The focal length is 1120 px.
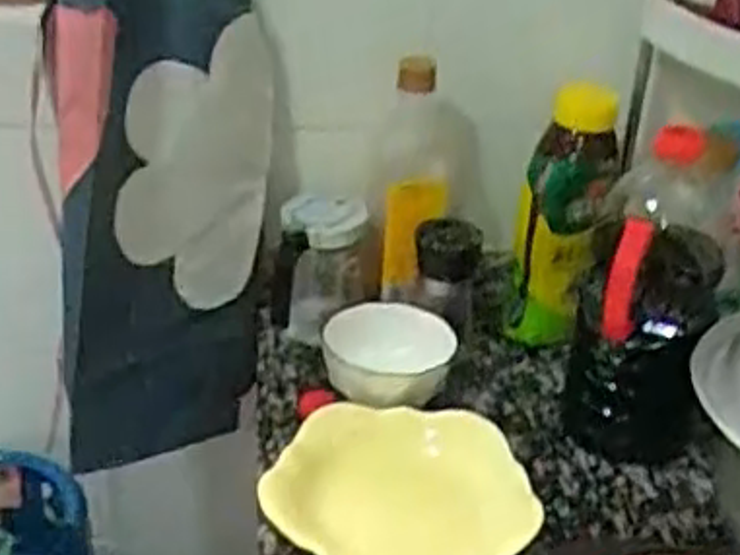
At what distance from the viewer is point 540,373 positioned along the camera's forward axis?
41.18 inches

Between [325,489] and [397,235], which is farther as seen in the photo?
[397,235]

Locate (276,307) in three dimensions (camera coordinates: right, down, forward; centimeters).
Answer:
(-9.0, 2.9, 107.1)

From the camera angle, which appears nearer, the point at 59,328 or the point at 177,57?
the point at 177,57

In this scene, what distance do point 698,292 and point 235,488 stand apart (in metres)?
0.55

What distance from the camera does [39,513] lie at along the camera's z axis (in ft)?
3.57

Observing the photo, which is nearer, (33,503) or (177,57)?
(177,57)

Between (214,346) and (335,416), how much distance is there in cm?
23.1

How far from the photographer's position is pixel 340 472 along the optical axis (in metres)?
0.86

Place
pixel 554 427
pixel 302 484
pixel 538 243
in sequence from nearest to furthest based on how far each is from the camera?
pixel 302 484 → pixel 554 427 → pixel 538 243

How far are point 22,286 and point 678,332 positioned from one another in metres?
0.62

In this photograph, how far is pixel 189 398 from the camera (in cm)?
113.2

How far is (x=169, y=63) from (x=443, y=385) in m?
0.36

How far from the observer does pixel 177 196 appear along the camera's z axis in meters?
0.99

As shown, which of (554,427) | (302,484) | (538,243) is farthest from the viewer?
(538,243)

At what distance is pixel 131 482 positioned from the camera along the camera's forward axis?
3.778ft

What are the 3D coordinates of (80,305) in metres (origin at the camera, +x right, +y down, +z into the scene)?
(-0.287, 0.028, 1.098)

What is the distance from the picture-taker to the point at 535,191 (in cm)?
104.0

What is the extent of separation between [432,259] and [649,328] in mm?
273

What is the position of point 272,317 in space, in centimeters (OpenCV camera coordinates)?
(-9.4, 3.9, 107.9)

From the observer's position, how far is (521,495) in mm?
822

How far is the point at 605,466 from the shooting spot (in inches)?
36.00

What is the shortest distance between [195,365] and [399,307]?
24.0 cm
